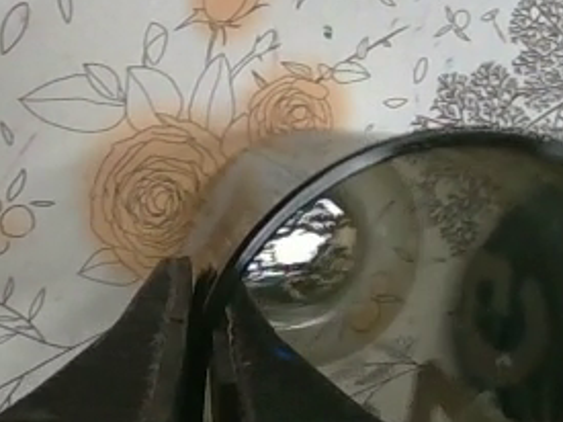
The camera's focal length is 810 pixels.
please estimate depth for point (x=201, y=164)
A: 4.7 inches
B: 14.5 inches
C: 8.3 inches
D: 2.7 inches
C: 8.3 inches
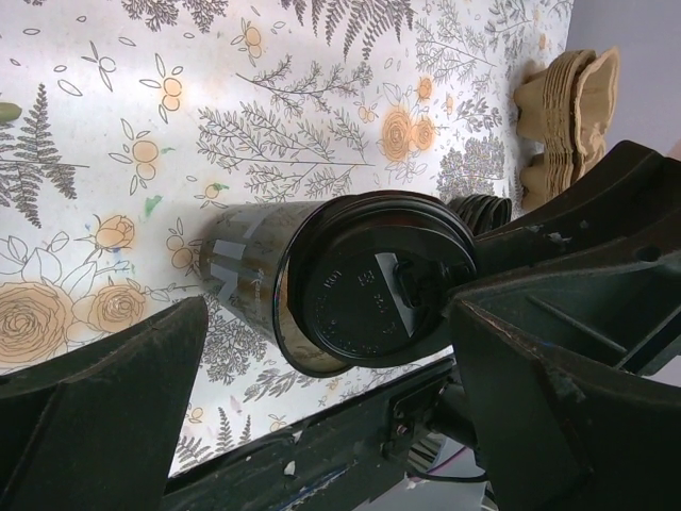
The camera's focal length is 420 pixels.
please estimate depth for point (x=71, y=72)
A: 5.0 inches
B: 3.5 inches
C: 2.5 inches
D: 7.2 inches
D: 7.2 inches
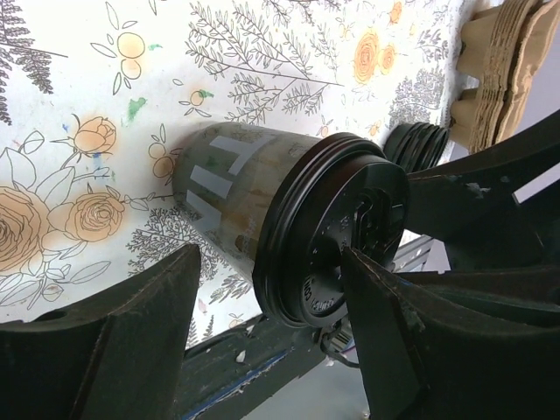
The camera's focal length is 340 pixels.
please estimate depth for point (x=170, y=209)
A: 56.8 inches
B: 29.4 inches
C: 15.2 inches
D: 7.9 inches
D: 7.9 inches
